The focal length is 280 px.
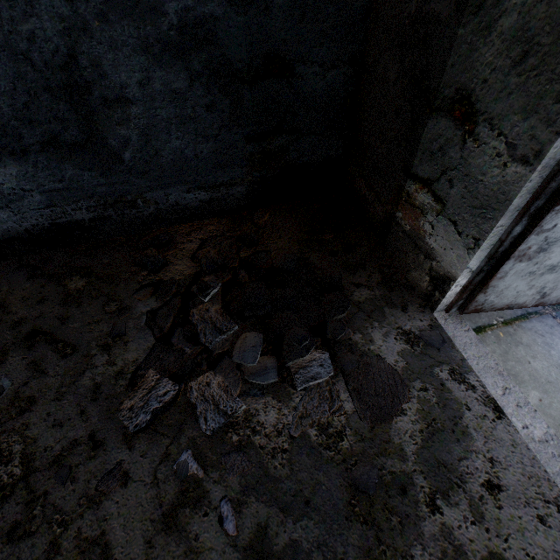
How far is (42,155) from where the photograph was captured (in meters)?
2.29

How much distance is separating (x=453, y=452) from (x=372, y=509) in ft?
1.96

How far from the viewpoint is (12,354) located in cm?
222

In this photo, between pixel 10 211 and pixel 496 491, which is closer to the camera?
pixel 496 491

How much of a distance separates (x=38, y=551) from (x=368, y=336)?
2321 millimetres

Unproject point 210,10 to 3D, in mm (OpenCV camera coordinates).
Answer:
(-474, -1841, 1909)

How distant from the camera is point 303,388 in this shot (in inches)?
76.5

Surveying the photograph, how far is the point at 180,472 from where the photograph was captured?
1.66 m

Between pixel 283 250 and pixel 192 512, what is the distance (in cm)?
208

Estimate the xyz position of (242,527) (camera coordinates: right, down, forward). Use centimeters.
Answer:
(-20, 134, 151)

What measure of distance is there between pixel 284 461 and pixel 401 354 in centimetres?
109

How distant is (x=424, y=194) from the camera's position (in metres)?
2.05

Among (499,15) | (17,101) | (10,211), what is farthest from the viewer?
(10,211)

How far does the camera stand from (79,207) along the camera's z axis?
2.69 m

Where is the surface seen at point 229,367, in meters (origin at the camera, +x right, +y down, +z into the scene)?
(-0.37, 0.65, 2.06)

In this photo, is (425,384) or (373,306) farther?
(373,306)

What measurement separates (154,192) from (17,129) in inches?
40.2

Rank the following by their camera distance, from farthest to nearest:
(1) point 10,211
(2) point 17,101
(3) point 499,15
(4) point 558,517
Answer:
(1) point 10,211
(2) point 17,101
(4) point 558,517
(3) point 499,15

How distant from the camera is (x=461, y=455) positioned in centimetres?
167

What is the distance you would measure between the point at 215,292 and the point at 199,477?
53.2 inches

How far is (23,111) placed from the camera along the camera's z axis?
2.05 metres

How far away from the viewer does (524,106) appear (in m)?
1.28

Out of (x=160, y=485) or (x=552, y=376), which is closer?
(x=160, y=485)
